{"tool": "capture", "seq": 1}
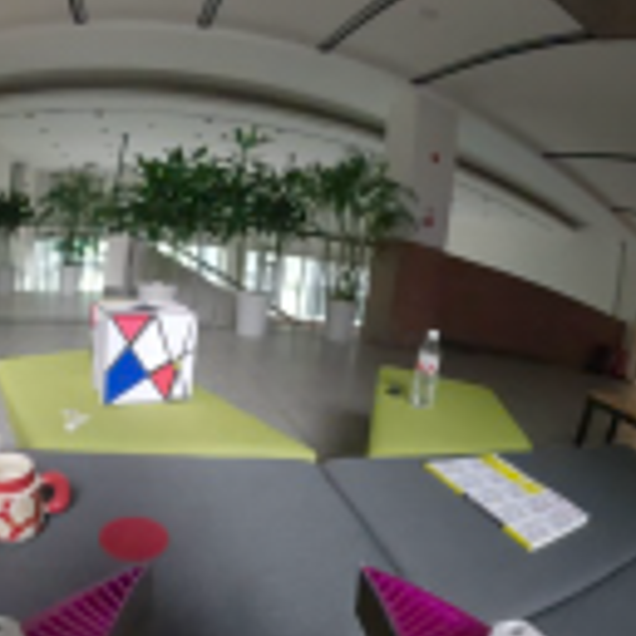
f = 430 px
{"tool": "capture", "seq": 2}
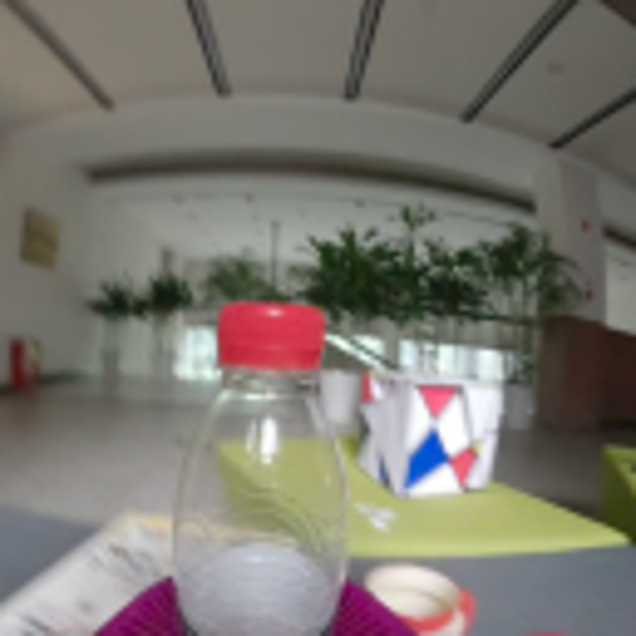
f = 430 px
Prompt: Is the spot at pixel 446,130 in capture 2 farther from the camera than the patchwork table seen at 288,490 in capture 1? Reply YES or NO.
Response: YES.

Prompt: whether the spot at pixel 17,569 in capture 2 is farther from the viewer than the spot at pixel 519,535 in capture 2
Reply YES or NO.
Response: NO.

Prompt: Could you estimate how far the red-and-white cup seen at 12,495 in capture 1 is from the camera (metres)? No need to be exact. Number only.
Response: 0.4

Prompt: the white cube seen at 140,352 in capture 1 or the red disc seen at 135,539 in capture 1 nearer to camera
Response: red disc

